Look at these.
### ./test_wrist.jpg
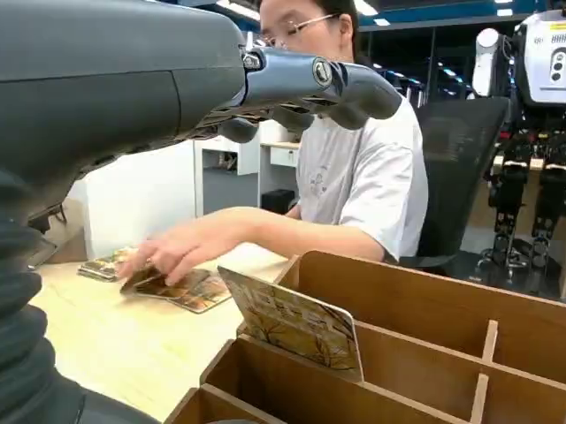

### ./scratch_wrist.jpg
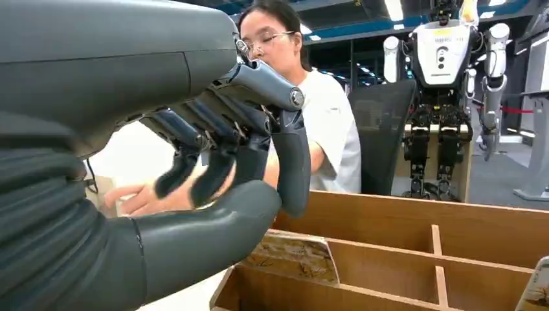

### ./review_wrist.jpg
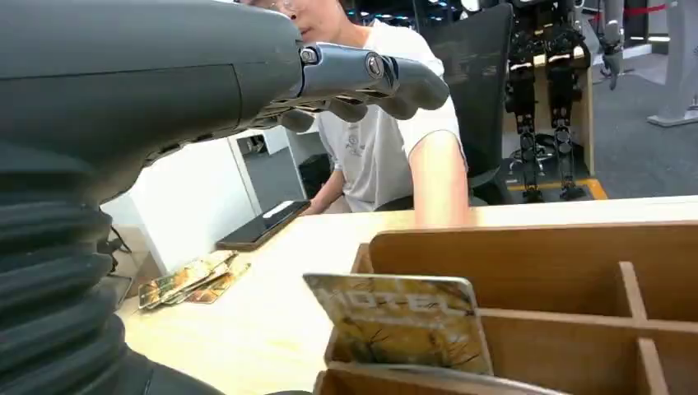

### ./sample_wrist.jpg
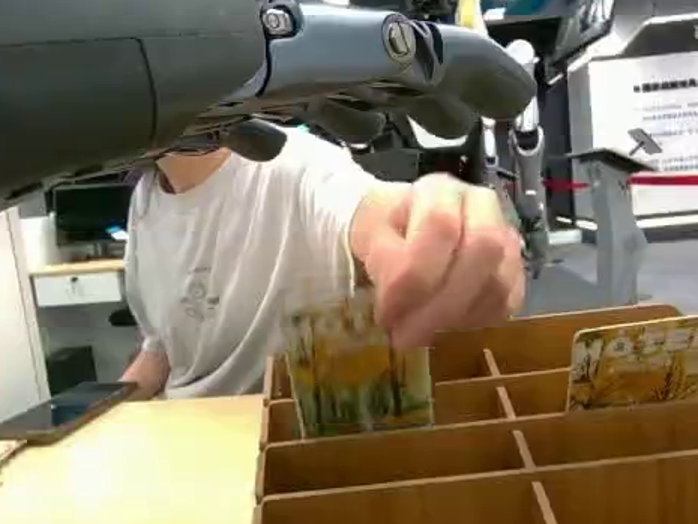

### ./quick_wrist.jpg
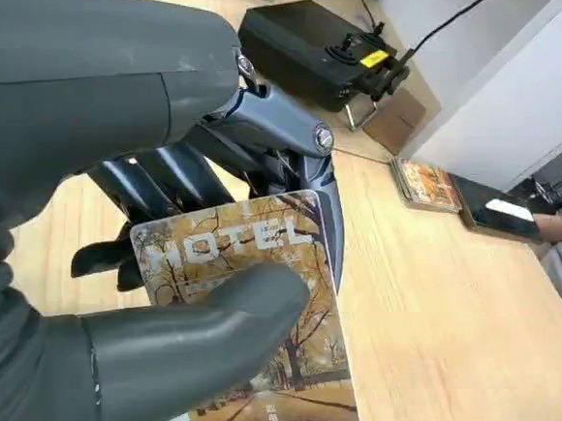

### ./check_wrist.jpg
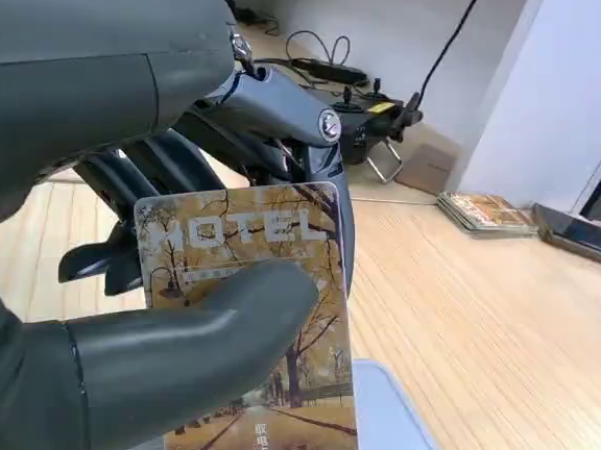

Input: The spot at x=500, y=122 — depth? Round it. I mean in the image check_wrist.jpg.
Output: Around 42cm.
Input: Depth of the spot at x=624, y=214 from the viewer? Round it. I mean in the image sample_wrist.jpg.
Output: I'd estimate 304cm.
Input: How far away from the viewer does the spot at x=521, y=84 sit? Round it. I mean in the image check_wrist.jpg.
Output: Roughly 41cm from the viewpoint.
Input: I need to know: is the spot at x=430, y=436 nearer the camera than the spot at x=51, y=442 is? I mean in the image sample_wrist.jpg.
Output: yes
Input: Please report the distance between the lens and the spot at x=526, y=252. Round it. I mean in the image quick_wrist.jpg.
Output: It's about 48cm away.
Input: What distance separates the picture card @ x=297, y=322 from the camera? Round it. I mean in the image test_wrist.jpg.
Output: 13cm, roughly.
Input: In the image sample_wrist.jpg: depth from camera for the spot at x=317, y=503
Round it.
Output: 23cm, roughly.
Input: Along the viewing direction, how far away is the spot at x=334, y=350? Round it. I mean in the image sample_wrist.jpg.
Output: About 26cm from the camera.
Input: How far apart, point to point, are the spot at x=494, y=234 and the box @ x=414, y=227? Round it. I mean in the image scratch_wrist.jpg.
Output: I get 4cm.
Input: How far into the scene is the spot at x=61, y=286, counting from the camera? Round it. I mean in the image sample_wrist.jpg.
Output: It's 271cm away.
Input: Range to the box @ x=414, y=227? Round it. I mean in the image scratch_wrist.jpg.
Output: Close to 16cm.
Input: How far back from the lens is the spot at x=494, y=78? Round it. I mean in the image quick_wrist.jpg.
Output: Depth: 40cm.
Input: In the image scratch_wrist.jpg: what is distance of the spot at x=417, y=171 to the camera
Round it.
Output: It's 193cm away.
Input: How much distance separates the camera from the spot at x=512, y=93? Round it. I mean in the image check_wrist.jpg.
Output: 41cm, roughly.
